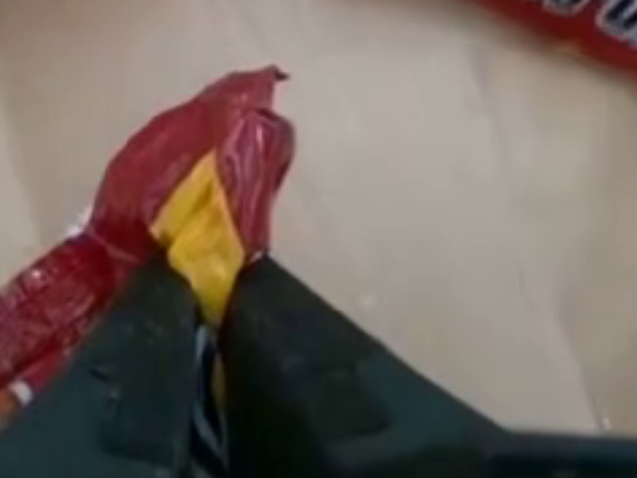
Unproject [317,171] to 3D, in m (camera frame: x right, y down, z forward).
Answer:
(-0.001, -0.014, 0.187)

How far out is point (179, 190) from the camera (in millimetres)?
103

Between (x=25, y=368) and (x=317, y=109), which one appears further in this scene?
(x=317, y=109)

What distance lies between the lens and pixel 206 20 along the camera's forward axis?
0.184 m

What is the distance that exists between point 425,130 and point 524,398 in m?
0.057

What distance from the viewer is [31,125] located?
17.8cm

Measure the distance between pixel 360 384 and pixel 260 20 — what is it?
128 mm

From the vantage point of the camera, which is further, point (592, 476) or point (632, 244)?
point (632, 244)

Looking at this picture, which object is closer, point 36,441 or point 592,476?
point 592,476

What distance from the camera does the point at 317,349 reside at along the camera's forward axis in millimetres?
79

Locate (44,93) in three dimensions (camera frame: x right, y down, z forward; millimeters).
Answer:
(-58, -31, 178)

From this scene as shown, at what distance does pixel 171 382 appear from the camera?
71mm

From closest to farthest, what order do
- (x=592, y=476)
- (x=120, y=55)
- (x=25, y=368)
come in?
(x=592, y=476), (x=25, y=368), (x=120, y=55)

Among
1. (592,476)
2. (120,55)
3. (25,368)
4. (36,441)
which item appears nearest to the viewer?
(592,476)

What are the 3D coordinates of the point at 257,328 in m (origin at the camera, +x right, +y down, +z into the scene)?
(-0.006, 0.008, 0.083)

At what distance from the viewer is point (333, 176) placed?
0.616ft

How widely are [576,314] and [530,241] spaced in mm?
17

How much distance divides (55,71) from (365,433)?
136 millimetres

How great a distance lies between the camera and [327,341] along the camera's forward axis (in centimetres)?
8.1

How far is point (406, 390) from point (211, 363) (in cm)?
2.6

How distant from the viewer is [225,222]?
0.101 meters

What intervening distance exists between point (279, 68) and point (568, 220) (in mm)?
66

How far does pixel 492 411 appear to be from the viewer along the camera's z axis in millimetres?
192
